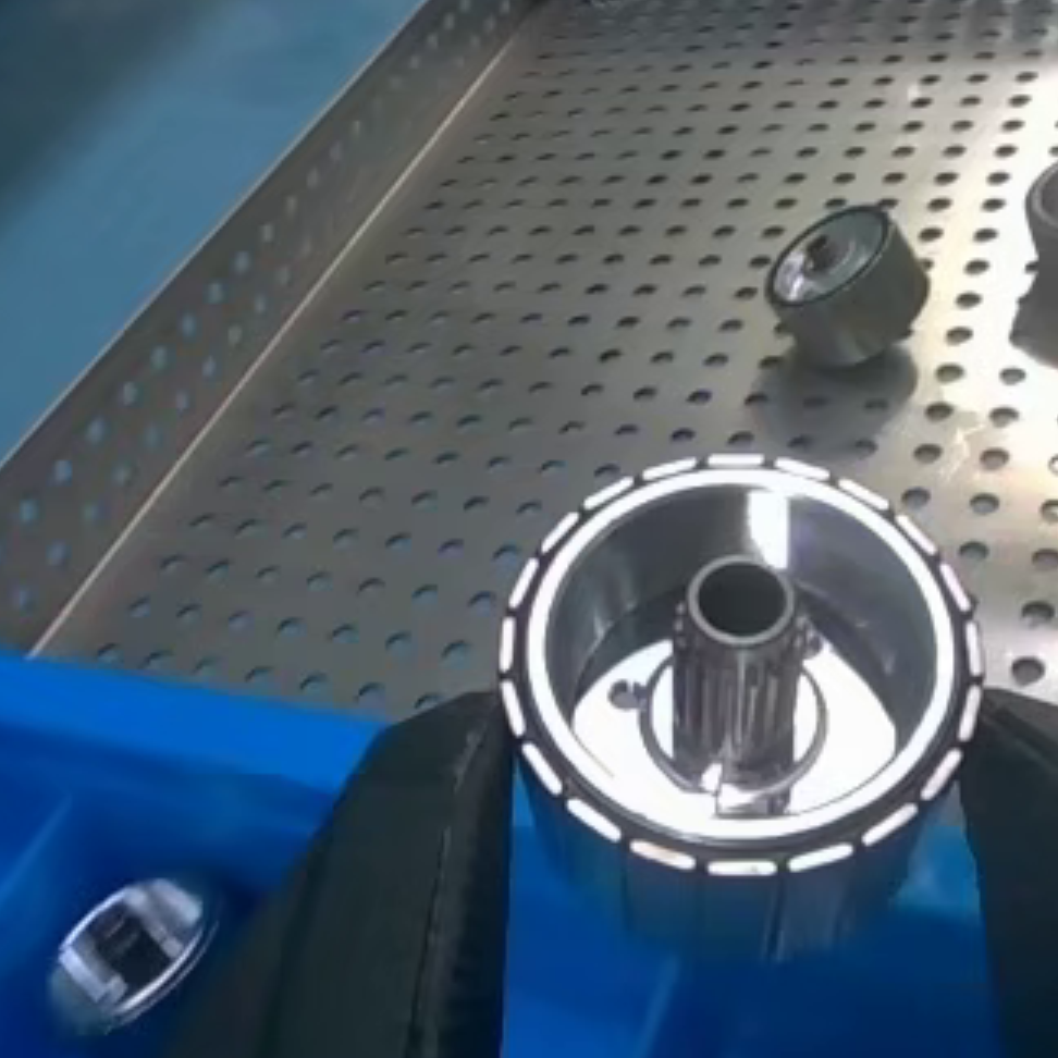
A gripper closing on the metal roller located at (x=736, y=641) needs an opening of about 4 cm.
